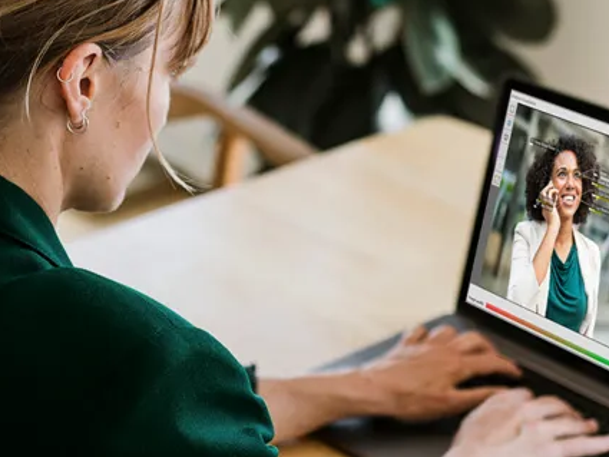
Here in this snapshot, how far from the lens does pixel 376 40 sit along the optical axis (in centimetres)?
334

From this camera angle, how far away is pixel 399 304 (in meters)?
1.57

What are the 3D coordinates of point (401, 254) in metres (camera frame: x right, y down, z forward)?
(0.11, 0.03, 1.68)

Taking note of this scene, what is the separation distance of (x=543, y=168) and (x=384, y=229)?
41 cm

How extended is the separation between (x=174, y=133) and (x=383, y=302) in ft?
7.41

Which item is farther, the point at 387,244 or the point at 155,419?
the point at 387,244

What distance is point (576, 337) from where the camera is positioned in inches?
53.8

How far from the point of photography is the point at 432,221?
68.8 inches

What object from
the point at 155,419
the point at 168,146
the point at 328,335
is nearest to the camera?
the point at 155,419

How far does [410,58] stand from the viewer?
104 inches

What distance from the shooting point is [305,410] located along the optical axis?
1.34 metres

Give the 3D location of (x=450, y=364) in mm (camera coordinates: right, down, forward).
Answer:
(137, 128, 1373)

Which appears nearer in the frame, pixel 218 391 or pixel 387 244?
pixel 218 391

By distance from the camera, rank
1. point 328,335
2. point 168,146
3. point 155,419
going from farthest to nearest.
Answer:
point 168,146 → point 328,335 → point 155,419

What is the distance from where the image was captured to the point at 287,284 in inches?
63.7

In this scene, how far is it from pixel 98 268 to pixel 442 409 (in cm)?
47

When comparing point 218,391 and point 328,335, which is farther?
point 328,335

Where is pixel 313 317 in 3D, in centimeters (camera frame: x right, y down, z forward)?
(1, 9, 156)

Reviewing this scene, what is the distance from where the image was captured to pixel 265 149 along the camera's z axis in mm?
2052

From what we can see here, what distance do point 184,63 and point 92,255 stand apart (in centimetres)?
59

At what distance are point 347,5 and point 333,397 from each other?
5.13 ft

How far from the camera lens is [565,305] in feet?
4.48

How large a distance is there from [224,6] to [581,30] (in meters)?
0.73
